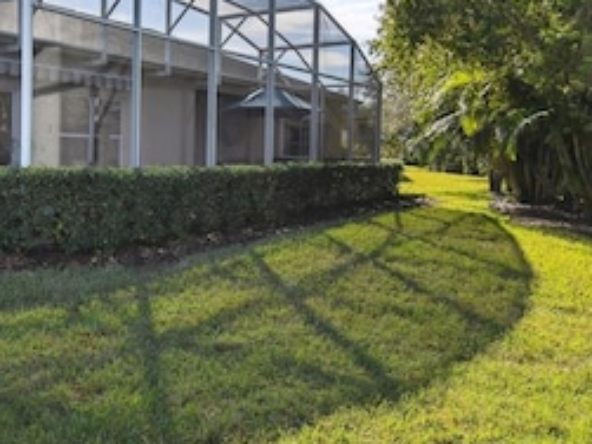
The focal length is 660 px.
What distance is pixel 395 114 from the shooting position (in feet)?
101

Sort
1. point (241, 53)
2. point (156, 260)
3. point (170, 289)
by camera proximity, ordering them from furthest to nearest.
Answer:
point (241, 53), point (156, 260), point (170, 289)

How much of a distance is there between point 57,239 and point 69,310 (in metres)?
1.85

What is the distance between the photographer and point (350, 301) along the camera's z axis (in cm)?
598

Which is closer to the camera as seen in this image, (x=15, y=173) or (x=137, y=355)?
(x=137, y=355)

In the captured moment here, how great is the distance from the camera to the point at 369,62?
561 inches

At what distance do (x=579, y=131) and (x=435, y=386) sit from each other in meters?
9.34

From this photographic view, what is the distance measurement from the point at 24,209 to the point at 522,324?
4.62 m

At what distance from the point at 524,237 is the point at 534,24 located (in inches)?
125

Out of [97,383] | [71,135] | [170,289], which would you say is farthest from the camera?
[71,135]

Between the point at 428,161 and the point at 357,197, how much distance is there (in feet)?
10.1

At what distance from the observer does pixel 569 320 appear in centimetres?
605

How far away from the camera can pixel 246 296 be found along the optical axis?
5860mm

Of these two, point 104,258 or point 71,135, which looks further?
point 71,135

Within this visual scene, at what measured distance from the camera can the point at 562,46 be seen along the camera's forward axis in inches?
292

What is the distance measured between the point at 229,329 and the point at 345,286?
5.49ft

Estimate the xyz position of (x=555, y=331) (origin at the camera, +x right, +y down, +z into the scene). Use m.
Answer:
(1.90, 0.79, 5.70)

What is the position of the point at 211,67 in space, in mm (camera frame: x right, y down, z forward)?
(-1298, -2335, 9731)

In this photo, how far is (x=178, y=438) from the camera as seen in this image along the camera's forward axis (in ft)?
11.0

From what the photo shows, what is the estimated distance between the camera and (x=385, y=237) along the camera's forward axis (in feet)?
29.9

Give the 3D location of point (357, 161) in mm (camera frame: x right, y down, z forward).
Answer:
(1113, -1235, 13509)

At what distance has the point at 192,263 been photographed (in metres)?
6.87

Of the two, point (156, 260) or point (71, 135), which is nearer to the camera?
point (156, 260)
